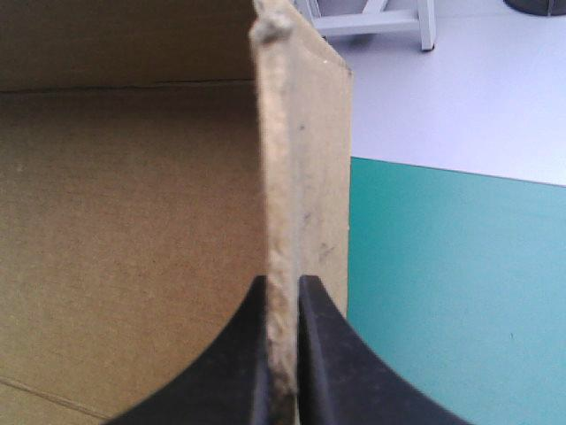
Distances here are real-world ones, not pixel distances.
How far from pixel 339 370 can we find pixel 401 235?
0.524 meters

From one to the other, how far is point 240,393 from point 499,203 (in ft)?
1.853

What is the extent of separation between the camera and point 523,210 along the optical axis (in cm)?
54.0

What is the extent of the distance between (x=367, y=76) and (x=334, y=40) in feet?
0.495

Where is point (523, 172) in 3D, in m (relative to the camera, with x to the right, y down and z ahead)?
(0.313, -0.026, 0.574)

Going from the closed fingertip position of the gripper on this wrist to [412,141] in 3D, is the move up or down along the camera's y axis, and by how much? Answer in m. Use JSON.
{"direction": "up", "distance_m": 0.109}

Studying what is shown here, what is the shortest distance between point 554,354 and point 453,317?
0.325 ft

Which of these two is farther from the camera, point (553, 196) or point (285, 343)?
point (553, 196)

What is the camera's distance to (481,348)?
0.468 meters

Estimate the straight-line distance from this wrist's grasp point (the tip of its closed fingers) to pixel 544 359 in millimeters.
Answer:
435

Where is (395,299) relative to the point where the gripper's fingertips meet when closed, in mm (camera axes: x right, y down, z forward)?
(136, 98, 407)

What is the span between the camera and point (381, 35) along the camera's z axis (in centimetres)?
84.6

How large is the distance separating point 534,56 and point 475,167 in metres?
0.232

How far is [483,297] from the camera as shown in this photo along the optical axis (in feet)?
1.632

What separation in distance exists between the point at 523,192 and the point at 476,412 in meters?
0.271

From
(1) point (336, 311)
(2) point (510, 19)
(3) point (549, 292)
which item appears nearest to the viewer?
(1) point (336, 311)

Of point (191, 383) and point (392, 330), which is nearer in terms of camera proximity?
point (191, 383)

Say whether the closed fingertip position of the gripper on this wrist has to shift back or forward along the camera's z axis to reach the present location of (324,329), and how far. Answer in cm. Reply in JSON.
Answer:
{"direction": "back", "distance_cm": 3.3}

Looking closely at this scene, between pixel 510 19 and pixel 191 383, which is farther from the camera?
pixel 510 19

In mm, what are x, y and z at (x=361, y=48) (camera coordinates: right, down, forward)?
(152, -276, 844)

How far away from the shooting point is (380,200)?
620 mm

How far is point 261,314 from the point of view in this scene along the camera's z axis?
3.74 inches

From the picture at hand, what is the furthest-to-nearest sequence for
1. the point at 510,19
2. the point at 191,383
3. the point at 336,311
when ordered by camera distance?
the point at 510,19, the point at 336,311, the point at 191,383

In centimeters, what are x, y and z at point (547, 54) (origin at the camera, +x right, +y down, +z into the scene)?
(40.7, -21.0, 67.5)

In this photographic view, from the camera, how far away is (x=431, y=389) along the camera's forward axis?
463 mm

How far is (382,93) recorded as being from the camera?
750 mm

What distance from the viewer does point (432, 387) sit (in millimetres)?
464
